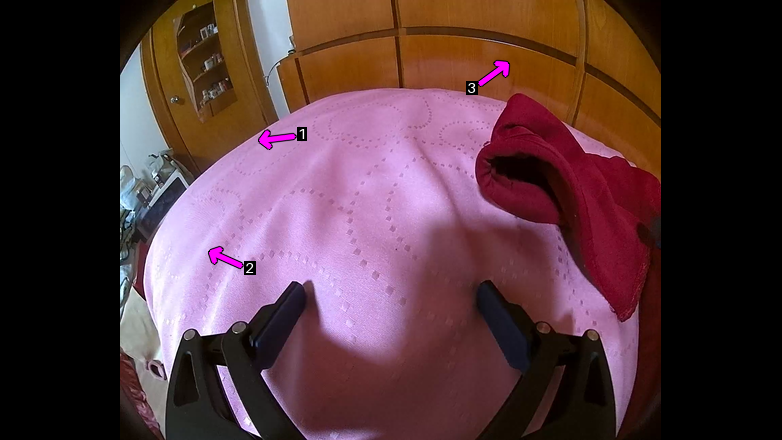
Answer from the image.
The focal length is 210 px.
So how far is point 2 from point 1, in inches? Roughly 7.4 inches.
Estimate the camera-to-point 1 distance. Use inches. Roughly 9.4 inches.
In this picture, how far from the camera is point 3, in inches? Roughly 10.6 inches.
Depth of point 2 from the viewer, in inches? Roughly 4.7 inches.
